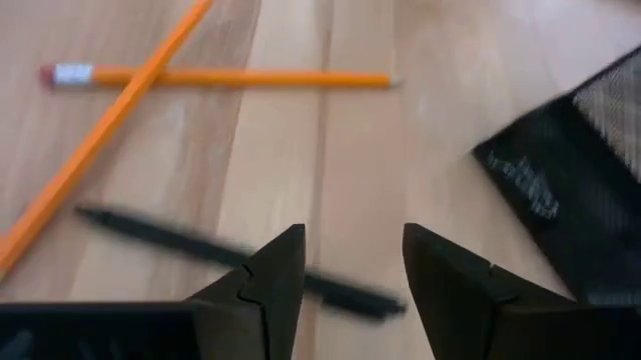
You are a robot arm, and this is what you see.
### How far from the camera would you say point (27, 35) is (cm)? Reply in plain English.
From the lens, point (27, 35) is about 15.0 cm away.

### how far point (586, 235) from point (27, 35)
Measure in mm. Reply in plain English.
Straight-line distance, point (586, 235) to point (27, 35): 303 mm.

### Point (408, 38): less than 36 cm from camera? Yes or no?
Yes

